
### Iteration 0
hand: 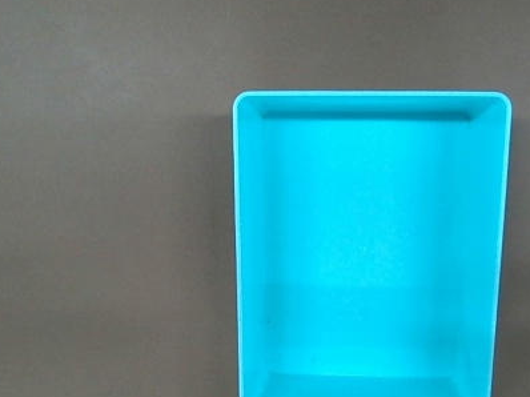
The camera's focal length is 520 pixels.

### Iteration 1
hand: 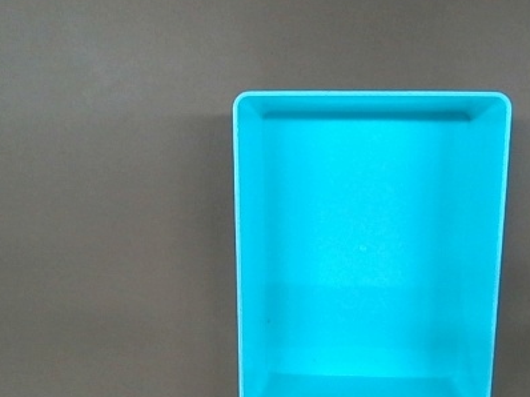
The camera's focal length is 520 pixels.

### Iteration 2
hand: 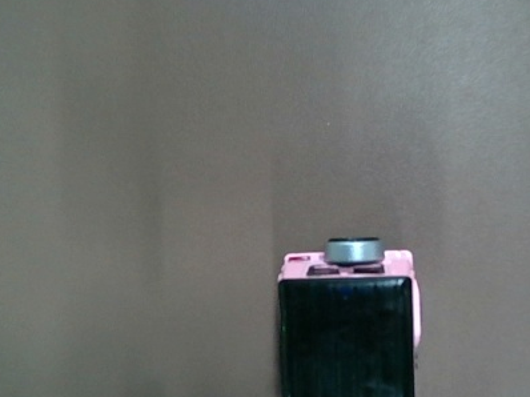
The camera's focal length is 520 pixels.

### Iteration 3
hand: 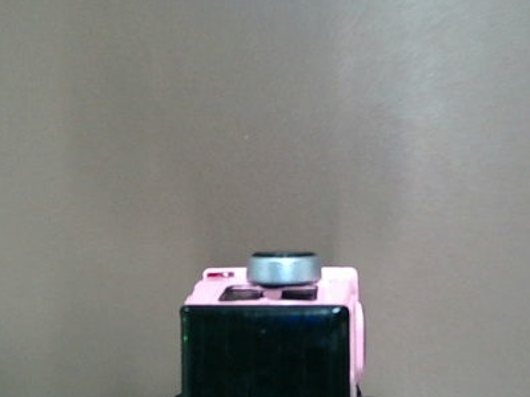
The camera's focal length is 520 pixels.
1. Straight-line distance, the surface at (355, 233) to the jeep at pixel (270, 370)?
Roughly 10.2cm in a straight line.
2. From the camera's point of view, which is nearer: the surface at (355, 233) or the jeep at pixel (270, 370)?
The jeep at pixel (270, 370) is nearer the lens.
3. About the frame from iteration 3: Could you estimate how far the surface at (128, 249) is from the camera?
About 22.6cm.
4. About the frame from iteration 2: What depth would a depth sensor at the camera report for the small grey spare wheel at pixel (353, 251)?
The camera is 17.0cm from the small grey spare wheel at pixel (353, 251).
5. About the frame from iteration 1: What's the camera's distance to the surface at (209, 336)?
59.6cm.
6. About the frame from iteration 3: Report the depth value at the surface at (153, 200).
I'd estimate 22.5cm.
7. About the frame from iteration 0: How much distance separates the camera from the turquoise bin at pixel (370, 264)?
Maybe 55.7cm.
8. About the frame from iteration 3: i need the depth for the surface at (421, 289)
I'd say 20.9cm.
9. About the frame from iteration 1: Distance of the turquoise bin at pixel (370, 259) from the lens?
Around 55.6cm.
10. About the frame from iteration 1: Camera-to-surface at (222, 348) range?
Approximately 59.6cm.
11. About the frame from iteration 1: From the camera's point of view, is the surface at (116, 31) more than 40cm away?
Yes.
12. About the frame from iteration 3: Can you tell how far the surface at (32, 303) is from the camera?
It's about 23.1cm away.
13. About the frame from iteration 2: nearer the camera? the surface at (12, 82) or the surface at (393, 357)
The nearer one is the surface at (393, 357).
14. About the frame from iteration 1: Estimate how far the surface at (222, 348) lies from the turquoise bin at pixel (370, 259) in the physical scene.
About 20.2cm apart.
